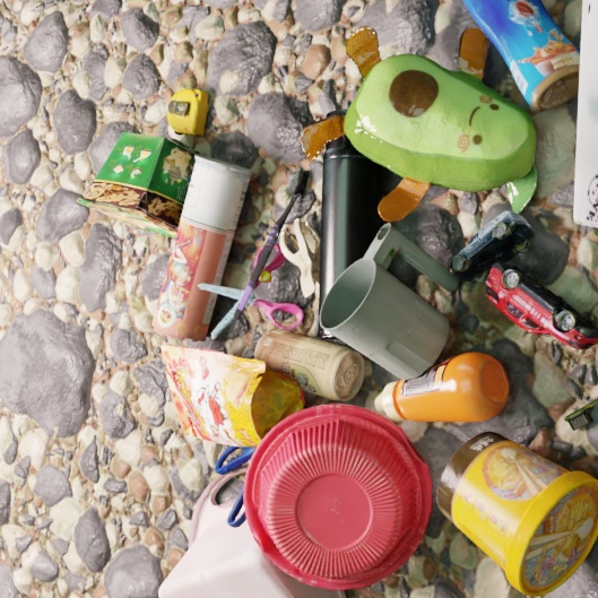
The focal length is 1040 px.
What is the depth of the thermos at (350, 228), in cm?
109.8
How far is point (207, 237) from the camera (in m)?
1.200
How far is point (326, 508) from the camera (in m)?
1.000
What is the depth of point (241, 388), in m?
1.125
